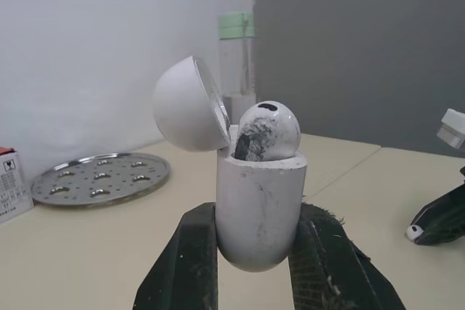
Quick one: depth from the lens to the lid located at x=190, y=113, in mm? 74 millimeters
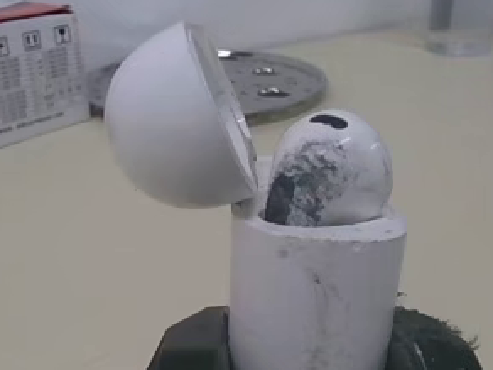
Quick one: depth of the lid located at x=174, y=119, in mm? 72 millimeters
